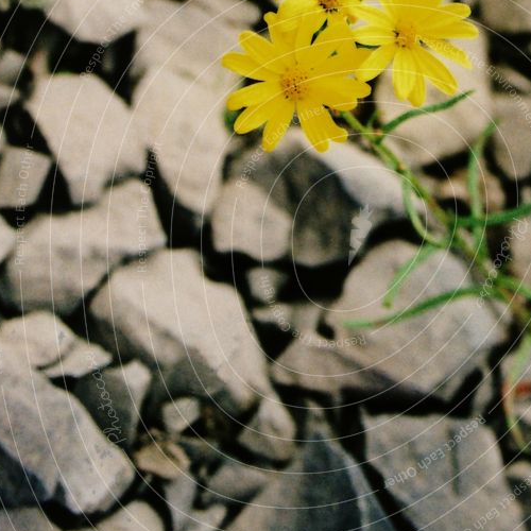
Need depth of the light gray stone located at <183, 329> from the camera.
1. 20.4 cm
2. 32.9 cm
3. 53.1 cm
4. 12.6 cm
1
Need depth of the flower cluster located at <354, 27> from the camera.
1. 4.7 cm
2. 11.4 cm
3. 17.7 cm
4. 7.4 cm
3
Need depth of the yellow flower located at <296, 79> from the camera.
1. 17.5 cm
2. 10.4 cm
1
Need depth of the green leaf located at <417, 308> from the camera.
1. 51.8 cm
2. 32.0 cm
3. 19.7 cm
3
